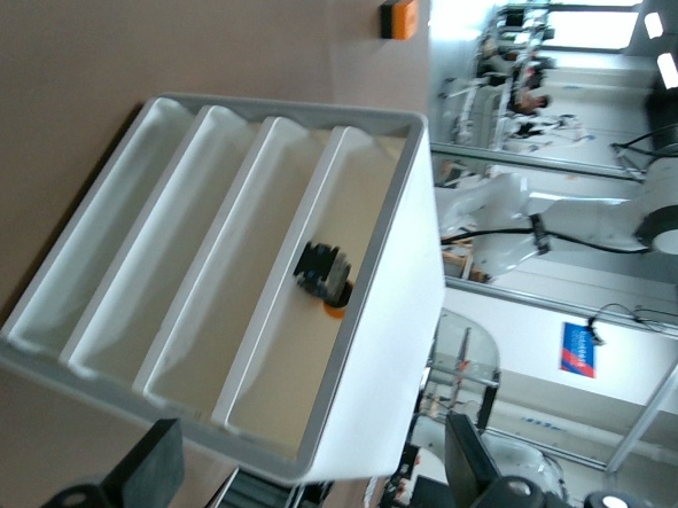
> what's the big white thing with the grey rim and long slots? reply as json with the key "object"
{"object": "divided bin"}
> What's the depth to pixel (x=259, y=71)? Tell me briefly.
Approximately 61.7 cm.
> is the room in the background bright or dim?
bright, with lights on
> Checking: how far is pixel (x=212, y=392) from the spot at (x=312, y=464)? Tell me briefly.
Looks like 10.4 cm.
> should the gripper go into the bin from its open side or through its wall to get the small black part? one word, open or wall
open
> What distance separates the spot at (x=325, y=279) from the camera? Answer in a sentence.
The depth is 34.1 cm.
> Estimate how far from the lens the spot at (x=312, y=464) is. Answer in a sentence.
That's 25.3 cm.
